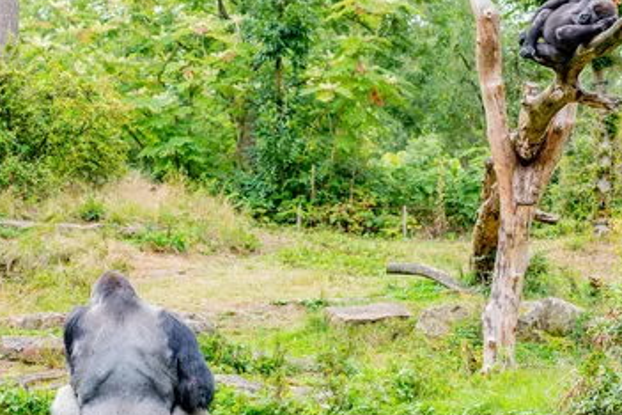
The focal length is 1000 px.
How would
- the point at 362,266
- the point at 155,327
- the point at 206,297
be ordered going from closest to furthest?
1. the point at 155,327
2. the point at 206,297
3. the point at 362,266

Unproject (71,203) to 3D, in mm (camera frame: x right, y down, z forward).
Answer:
(-3892, -80, 16621)

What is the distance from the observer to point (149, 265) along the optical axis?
15.0 m

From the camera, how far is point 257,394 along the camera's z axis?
8.10m

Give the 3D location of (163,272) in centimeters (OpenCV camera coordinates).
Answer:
(-213, 93, 1478)

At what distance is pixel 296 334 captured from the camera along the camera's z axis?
11296 millimetres

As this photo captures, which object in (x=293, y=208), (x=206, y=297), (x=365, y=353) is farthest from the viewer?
(x=293, y=208)

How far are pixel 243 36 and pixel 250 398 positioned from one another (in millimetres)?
15409

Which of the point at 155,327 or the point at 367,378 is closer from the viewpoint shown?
the point at 155,327

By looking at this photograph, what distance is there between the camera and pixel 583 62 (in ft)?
27.4

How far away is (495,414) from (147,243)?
9.70 metres

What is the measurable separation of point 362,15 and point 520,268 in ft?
43.2

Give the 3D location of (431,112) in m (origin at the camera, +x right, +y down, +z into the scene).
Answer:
(3.22, -2.53, 26.54)

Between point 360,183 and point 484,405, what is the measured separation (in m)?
14.6

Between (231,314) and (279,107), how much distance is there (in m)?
9.40

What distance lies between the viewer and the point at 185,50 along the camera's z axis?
77.4ft

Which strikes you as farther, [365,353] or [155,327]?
[365,353]

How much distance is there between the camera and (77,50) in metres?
21.6

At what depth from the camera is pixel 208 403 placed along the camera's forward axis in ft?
17.1

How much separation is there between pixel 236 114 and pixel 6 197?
779 cm

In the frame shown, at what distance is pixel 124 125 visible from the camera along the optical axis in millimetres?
20355

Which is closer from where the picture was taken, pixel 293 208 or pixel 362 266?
pixel 362 266

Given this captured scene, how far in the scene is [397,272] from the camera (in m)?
13.9
